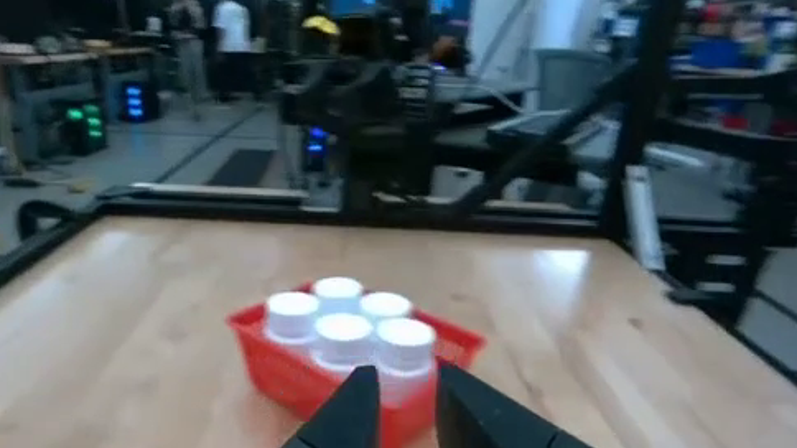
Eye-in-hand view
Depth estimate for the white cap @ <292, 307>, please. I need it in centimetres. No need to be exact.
37 centimetres
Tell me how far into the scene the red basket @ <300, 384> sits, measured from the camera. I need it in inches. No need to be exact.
14 inches
